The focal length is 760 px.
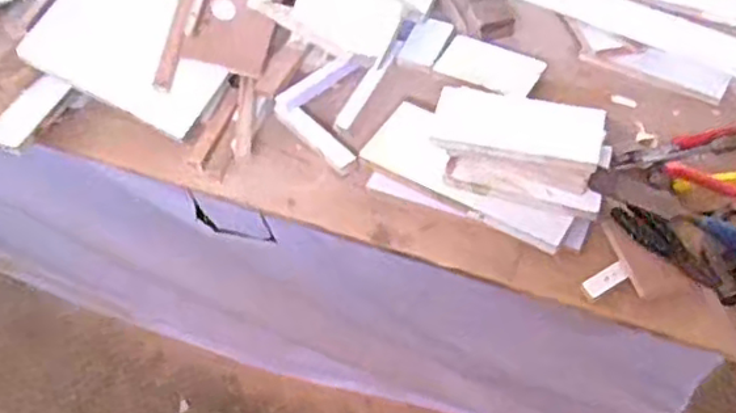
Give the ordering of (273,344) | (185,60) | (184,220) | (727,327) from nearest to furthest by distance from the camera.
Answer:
(727,327)
(185,60)
(184,220)
(273,344)

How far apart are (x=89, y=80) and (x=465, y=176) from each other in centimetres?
52.3

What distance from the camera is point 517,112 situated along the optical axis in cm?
96.5

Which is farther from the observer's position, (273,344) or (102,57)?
(273,344)

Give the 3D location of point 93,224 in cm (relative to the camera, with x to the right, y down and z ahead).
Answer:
(-54.4, 4.2, 161.3)

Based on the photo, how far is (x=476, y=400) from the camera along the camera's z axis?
1481mm

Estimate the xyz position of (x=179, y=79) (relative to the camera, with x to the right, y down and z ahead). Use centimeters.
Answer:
(-25.3, -17.2, 110.0)

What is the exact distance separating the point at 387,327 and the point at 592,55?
2.120 ft

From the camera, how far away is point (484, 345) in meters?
1.399

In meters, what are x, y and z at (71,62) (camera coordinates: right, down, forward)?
(-0.390, -0.190, 1.091)

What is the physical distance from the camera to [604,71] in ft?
3.636

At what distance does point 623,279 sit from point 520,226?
5.57 inches

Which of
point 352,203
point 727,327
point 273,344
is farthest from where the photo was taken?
point 273,344

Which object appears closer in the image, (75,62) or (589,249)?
(589,249)

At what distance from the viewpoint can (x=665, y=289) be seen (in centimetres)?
86.6

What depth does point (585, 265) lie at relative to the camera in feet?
2.956

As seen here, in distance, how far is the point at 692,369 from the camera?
1.181 m

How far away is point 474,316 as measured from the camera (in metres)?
1.382

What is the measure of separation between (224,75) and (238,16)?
94mm

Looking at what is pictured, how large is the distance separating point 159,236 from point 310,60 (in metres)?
0.620

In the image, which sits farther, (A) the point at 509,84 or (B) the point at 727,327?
(A) the point at 509,84

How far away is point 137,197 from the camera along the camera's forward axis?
147.4 centimetres

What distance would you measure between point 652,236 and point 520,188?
0.172 m
